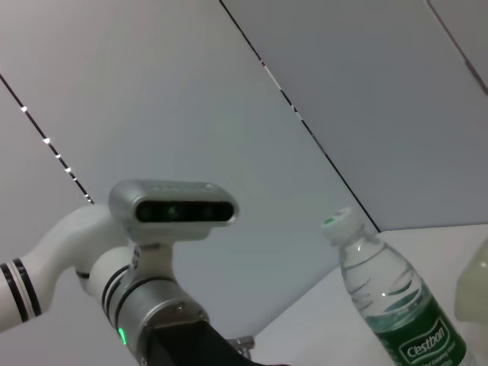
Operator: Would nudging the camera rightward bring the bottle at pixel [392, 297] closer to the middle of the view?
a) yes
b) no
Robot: a
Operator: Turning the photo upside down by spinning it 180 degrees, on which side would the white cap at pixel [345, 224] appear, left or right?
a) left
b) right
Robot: a
